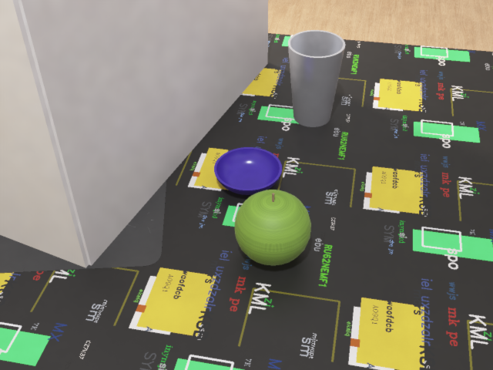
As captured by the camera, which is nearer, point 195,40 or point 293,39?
point 195,40

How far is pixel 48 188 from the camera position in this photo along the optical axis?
0.615 m

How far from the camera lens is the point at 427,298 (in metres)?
0.640

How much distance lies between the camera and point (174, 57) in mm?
721

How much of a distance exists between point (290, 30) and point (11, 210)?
213.1cm

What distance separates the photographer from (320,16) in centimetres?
273.8

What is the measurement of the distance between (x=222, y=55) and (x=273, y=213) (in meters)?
0.292

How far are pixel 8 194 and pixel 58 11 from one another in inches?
8.83

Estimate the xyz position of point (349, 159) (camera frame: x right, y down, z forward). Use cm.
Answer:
(13.3, -3.3, 81.3)

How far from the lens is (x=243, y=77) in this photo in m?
0.922

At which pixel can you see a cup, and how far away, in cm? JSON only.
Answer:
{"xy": [314, 75], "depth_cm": 80.4}

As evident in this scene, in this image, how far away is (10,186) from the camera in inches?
25.34

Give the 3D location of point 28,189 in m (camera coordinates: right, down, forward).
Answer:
(-0.219, 0.004, 0.632)

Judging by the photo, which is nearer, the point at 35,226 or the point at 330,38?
the point at 35,226

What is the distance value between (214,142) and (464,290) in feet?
1.220

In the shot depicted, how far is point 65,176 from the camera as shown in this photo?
1.967ft

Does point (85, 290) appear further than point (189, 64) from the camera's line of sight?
No

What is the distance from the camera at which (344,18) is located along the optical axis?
2718 mm
